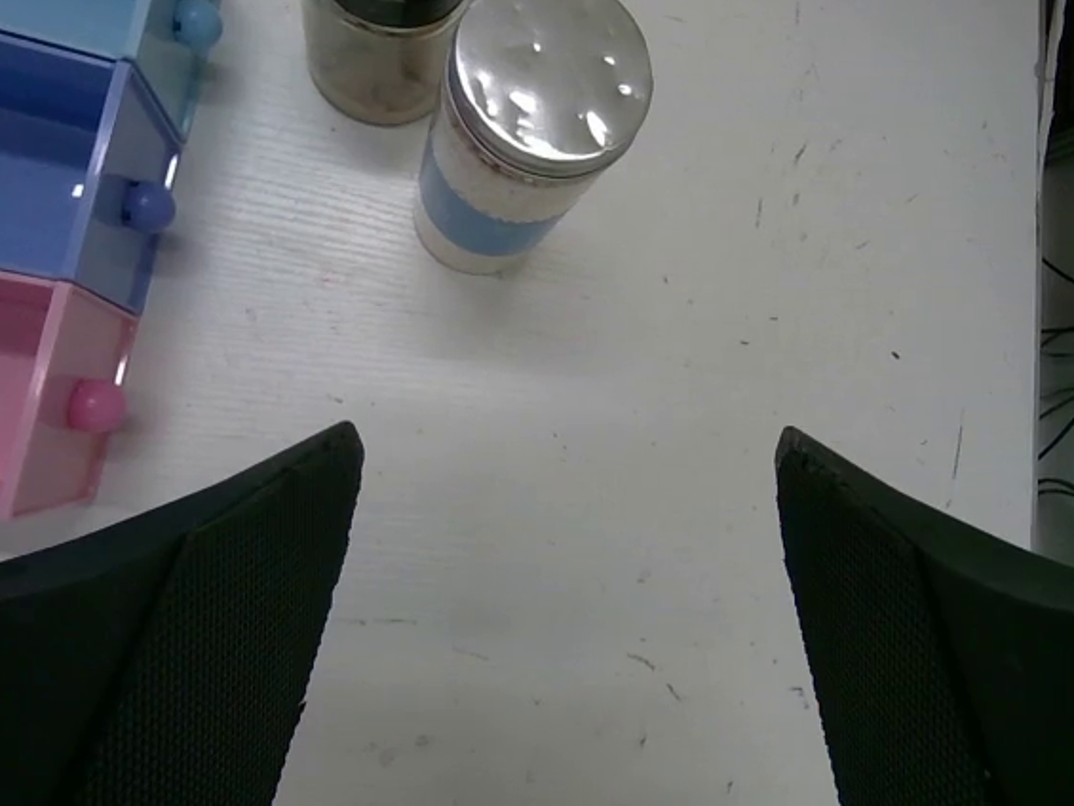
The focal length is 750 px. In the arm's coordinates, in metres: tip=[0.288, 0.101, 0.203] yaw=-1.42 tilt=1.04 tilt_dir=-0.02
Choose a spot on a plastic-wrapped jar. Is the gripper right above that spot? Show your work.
Plastic-wrapped jar: at (548, 75)
Going straight down, the gripper lands at: (463, 450)
Offset right in the picture ≈ 0.003 m
Offset up in the picture ≈ 0.101 m
Picture right, in the arm's axes = (cos(yaw), sin(yaw)) = (cos(-1.42), sin(-1.42)) = (0.150, -0.989)
Picture up, in the arm's axes = (-sin(yaw), cos(yaw)) = (0.989, 0.150)
Move = offset right × picture right + offset up × picture up = 0.003 × (0.150, -0.989) + 0.101 × (0.989, 0.150) = (0.100, 0.012) m
Goal = tip + move = (0.288, 0.101) + (0.100, 0.012) = (0.388, 0.113) m
Distance to move = √(0.100² + 0.012²) = 0.101 m
Lined up (within 0.02 m)? 0.101 ≥ 0.02, so no
